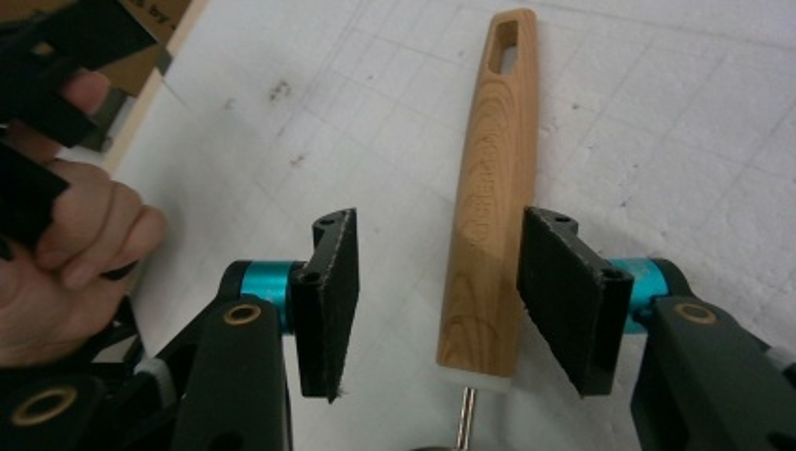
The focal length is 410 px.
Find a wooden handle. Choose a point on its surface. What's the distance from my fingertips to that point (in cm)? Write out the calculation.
Where the fingertips would meet: at (429, 248), depth: about 11.2 cm
Wooden handle: at (481, 307), depth: about 11.2 cm
Forward = object depth - fingertip depth = 11.2 - 11.2 = 0.0 cm
Right of the fingertips: about 1.4 cm
Down from the fingertips: about 1.6 cm
Distance = sqrt(forward^2 + right^2 + down^2) = sqrt(0.0^2 + 1.4^2 + 1.6^2) = 2.1 cm
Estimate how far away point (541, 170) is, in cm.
13.1
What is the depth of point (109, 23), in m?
0.16
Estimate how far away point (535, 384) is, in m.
0.11
